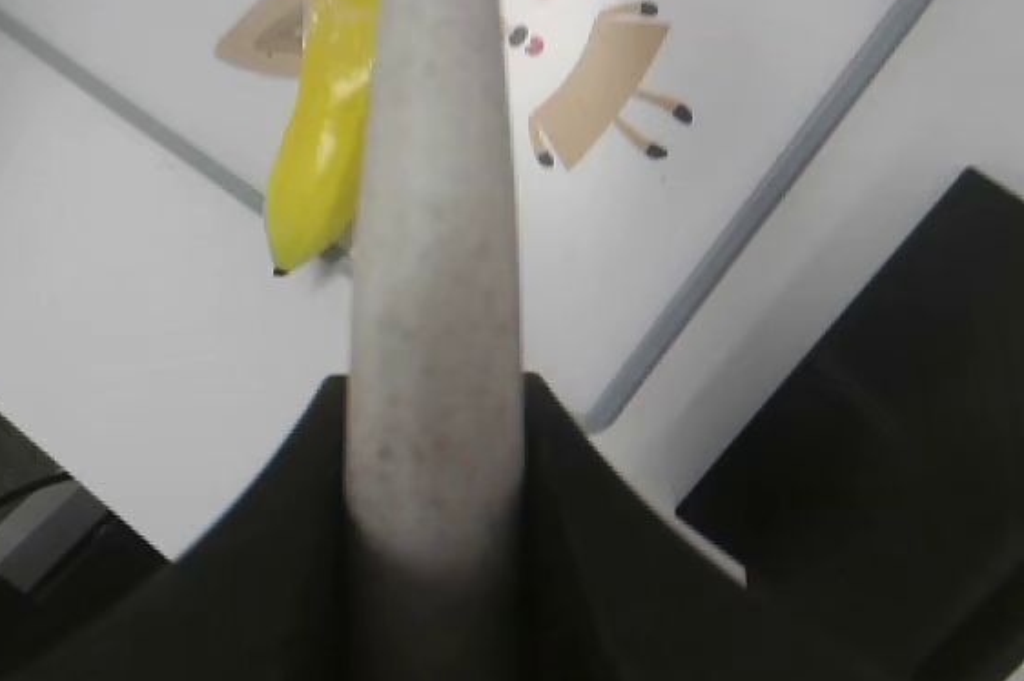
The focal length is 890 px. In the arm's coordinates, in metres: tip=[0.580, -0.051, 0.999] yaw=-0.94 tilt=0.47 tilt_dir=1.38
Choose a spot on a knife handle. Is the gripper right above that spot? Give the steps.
Knife handle: pixel (425, 181)
Spot straight below the gripper: (616, 276)
Gap right in the image ≈ 0.008 m, after correcting for the viewing angle (in raw pixels, the point is left of the landing spot)
Gap up in the image ≈ 0.036 m
Image right, in the arm's axes = (cos(yaw), sin(yaw)) = (cos(-0.94), sin(-0.94)) = (0.590, -0.808)
Image up, in the arm's axes = (-sin(yaw), cos(yaw)) = (0.808, 0.590)
Move = gap right × image right + gap up × image up = 0.008 × (0.590, -0.808) + 0.036 × (0.808, 0.590) = (0.034, 0.015) m
Goal = tip + move = (0.580, -0.051) + (0.034, 0.015) = (0.614, -0.036) m
Distance to move = √(0.034² + 0.015²) = 0.037 m
Lined up (within 0.02 m)? 0.037 ≥ 0.02, so no
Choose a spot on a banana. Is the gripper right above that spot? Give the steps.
Banana: pixel (325, 126)
Spot straight below the gripper: (616, 276)
Gap right in the image ≈ -0.096 m
Gap up in the image ≈ 0.054 m
Image right, in the arm's axes = (cos(yaw), sin(yaw)) = (cos(-0.94), sin(-0.94)) = (0.590, -0.808)
Image up, in the arm's axes = (-sin(yaw), cos(yaw)) = (0.808, 0.590)
Move = gap right × image right + gap up × image up = -0.096 × (0.590, -0.808) + 0.054 × (0.808, 0.590) = (-0.013, 0.109) m
Goal = tip + move = (0.580, -0.051) + (-0.013, 0.109) = (0.567, 0.058) m
Distance to move = √((-0.013)² + 0.109²) = 0.110 m
Lined up (within 0.02 m)? 0.110 ≥ 0.02, so no
